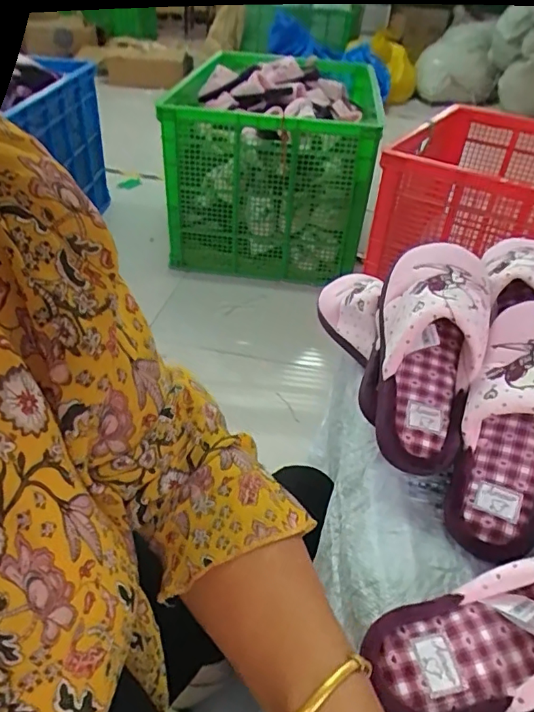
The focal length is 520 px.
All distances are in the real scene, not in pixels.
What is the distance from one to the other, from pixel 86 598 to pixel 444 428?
331 mm

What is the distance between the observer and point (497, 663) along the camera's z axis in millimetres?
341

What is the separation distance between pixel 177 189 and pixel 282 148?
1.138 feet

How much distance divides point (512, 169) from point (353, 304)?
1.636 metres

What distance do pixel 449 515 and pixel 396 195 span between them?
0.989m

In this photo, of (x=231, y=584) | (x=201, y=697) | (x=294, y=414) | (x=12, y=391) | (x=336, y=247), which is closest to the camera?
(x=12, y=391)

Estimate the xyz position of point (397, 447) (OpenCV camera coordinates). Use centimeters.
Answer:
(11.3, 7.9, 44.9)

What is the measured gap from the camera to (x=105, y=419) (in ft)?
0.891

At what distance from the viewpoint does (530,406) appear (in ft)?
1.370

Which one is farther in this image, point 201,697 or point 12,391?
point 201,697

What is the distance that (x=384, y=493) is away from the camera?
479 millimetres

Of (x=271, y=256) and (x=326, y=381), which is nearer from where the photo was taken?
(x=326, y=381)

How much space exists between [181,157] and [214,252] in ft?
0.985

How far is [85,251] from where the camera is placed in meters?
0.250

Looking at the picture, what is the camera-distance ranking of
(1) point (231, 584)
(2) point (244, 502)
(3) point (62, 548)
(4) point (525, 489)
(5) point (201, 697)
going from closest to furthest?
(3) point (62, 548) → (1) point (231, 584) → (2) point (244, 502) → (4) point (525, 489) → (5) point (201, 697)

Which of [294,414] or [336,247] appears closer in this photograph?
[294,414]

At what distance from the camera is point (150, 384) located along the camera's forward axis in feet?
0.999

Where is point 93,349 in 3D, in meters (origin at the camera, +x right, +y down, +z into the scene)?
(-0.080, -0.003, 0.241)

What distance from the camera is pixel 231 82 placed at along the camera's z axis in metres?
1.641

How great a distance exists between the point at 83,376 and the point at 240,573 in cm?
13.9

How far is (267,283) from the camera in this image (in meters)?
1.661

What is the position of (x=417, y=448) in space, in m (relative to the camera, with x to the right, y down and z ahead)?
(0.130, 0.080, 0.448)

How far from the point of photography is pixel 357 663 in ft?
0.829
